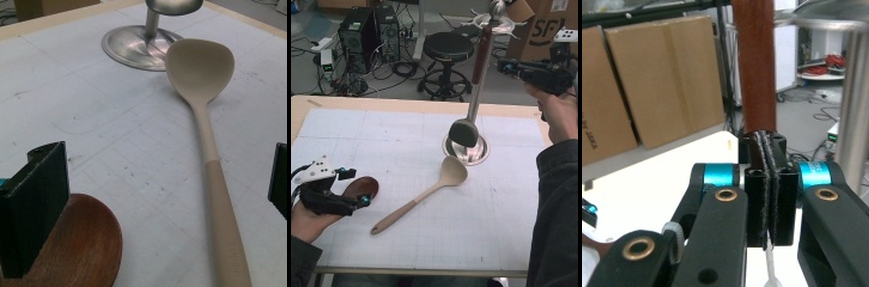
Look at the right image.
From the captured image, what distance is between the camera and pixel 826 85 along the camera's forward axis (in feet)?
9.319

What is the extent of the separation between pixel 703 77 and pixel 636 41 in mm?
566

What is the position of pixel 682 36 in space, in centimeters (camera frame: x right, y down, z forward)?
(-30.9, -78.3, 190.3)

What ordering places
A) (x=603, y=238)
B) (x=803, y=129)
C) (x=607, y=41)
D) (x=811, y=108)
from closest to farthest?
1. (x=603, y=238)
2. (x=607, y=41)
3. (x=803, y=129)
4. (x=811, y=108)

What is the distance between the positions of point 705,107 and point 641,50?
2.222ft

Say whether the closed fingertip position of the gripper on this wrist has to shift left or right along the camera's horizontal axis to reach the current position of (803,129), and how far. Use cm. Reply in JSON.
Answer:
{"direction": "right", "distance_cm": 62.9}

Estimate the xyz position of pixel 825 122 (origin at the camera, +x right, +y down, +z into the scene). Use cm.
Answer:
(84.0, -17.6, 215.8)

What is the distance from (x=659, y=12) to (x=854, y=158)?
50.01 inches

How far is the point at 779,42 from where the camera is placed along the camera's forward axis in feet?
7.842

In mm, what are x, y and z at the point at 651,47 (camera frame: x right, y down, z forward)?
(-521, -673, 1826)

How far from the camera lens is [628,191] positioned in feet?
2.133

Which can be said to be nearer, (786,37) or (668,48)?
(668,48)

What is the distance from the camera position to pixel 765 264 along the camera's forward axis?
1.423ft

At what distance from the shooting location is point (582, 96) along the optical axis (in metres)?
1.806

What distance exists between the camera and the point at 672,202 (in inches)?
23.48

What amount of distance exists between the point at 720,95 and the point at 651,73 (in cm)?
62.0

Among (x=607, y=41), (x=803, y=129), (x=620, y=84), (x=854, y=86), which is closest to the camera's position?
(x=854, y=86)

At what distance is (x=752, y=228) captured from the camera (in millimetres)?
86

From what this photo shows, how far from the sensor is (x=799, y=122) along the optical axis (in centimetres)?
221.8

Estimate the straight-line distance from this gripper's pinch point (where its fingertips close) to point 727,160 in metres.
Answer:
0.604

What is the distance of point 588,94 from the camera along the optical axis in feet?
5.970

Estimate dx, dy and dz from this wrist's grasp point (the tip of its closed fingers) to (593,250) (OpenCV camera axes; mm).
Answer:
(-267, 201, 396)

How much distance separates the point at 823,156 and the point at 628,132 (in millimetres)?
1486

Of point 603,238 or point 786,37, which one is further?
point 786,37

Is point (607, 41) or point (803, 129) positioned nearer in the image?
point (607, 41)

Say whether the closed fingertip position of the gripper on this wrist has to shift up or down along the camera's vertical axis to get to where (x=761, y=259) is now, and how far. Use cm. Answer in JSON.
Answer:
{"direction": "down", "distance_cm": 19.2}

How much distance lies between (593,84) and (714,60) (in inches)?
35.80
